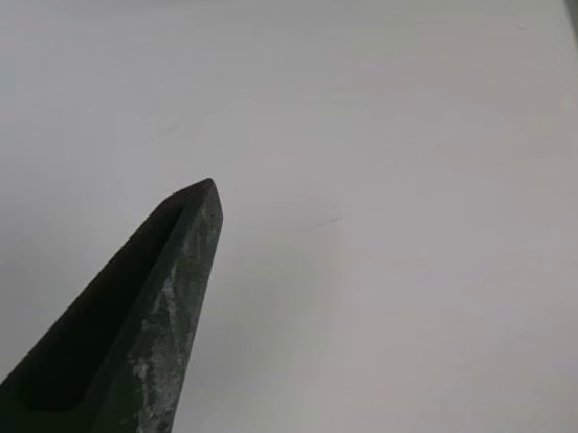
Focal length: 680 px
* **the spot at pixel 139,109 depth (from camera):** 35 centimeters
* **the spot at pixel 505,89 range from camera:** 32 centimeters
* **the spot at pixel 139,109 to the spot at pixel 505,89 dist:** 18 centimeters
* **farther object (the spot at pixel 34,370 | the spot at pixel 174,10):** The spot at pixel 174,10
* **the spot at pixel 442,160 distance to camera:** 32 centimeters
